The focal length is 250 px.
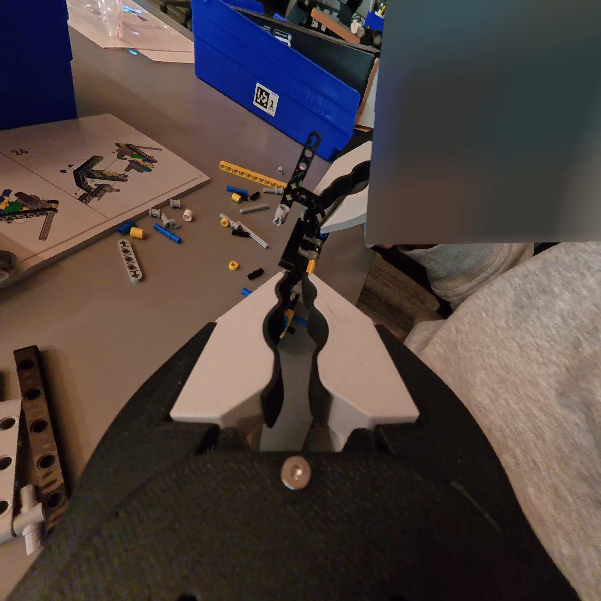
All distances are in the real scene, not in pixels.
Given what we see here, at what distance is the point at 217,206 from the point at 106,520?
0.255 meters

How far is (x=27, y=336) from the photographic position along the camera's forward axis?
0.136 meters

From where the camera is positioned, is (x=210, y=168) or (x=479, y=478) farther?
(x=210, y=168)

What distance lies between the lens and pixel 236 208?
0.876ft

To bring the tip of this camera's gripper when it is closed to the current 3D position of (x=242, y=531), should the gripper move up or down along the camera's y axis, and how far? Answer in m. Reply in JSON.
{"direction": "down", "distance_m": 0.053}

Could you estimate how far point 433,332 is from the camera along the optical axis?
0.765ft

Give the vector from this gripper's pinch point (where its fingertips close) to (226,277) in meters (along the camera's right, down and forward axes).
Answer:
(-0.062, -0.005, 0.059)

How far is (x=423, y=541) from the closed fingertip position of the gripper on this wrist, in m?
0.125

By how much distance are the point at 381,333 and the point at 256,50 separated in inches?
18.20

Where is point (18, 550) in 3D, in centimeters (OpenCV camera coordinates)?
(-10.9, 9.6, 9.7)

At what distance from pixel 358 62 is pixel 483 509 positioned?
0.500 meters

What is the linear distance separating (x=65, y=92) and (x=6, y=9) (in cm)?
5.9

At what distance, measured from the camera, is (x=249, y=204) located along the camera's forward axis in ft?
0.919

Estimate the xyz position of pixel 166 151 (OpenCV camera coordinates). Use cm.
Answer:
(-14.4, -16.0, 27.0)

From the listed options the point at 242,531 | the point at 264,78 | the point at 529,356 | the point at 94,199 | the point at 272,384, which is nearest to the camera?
the point at 242,531

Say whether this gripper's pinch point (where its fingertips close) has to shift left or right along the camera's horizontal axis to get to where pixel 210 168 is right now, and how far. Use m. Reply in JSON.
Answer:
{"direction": "left", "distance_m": 0.104}

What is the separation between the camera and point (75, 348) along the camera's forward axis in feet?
0.465

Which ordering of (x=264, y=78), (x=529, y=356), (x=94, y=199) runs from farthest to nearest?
(x=264, y=78) → (x=94, y=199) → (x=529, y=356)

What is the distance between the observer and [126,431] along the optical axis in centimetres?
6.1

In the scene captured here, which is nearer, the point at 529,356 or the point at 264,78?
the point at 529,356

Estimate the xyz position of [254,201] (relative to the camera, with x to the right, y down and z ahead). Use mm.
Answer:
(-52, -113, 287)

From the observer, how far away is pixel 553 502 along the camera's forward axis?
0.387 ft

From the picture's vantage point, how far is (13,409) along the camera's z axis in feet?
0.370

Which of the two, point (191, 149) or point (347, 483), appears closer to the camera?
point (347, 483)

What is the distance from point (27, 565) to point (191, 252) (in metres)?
0.183

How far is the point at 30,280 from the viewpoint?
0.152 m

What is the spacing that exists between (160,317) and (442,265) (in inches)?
10.73
